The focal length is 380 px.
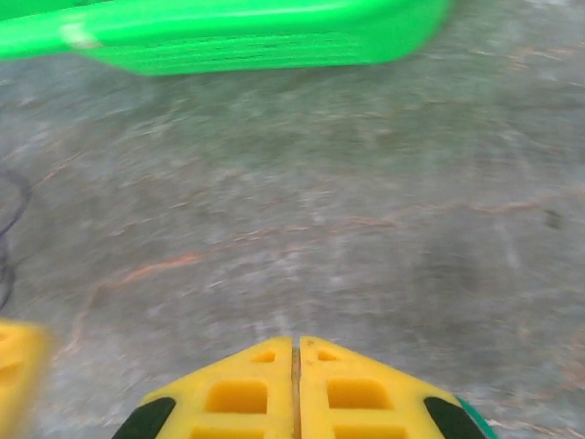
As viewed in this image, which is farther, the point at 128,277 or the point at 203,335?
the point at 128,277

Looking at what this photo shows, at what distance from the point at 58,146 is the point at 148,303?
0.136 m

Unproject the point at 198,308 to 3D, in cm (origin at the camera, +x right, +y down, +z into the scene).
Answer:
(-5.2, 4.9, 21.4)

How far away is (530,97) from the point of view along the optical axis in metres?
0.167

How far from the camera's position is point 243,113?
0.219 meters

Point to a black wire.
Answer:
(2,237)

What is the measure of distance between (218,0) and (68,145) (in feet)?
0.674

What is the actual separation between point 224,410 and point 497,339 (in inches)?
5.26

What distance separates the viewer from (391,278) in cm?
17.9

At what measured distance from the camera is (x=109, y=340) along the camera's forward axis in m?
0.233

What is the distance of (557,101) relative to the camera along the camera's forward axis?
0.163 m

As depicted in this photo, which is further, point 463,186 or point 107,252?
point 107,252

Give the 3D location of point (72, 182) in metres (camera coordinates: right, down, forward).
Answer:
(-0.150, -0.025, 0.261)

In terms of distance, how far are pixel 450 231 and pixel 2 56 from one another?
203 mm

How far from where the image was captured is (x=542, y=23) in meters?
0.169

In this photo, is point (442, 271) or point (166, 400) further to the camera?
point (442, 271)

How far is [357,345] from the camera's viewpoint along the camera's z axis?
18.1 cm

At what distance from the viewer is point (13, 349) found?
0.109 metres
